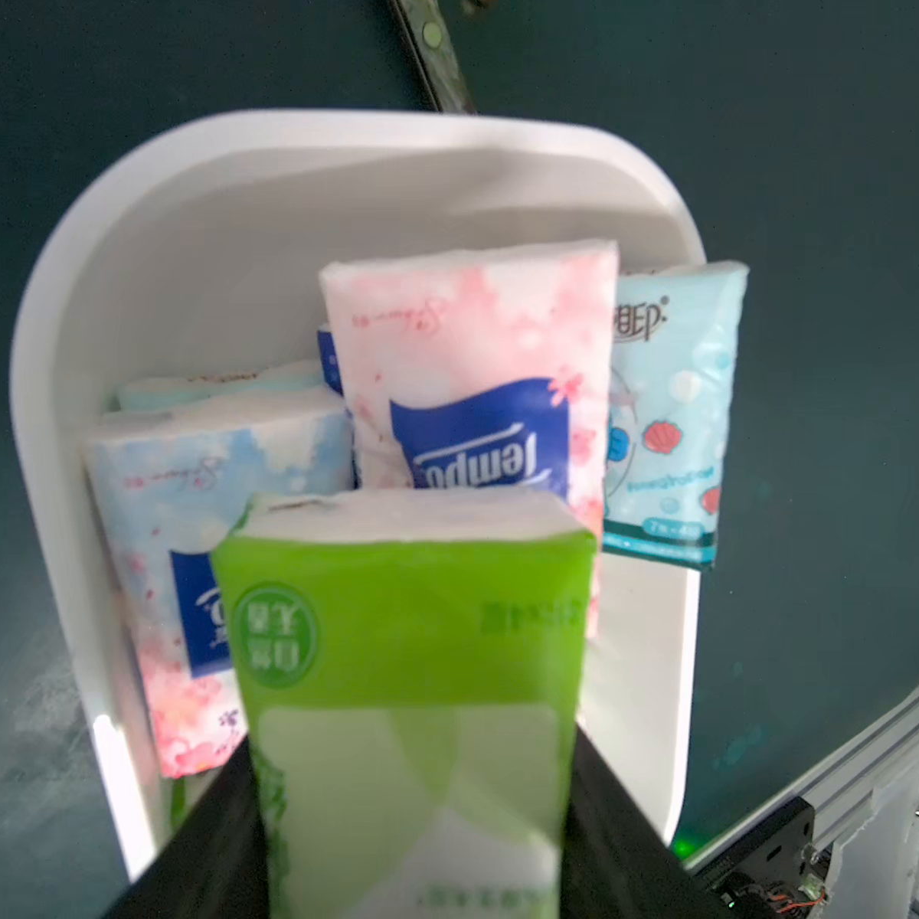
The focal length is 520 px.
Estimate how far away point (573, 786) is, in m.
0.072
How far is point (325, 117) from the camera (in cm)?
9.1
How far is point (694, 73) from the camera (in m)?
0.201
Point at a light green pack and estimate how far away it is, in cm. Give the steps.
Location: (407, 675)
Edges: (243, 703), (578, 703)
Size in the image = 578 - 243 = 335 px
Physical size ≈ 4.2 cm
Depth = focal length · physical size / size in the image = 520 · 4.2 / 335 = 6.5 cm
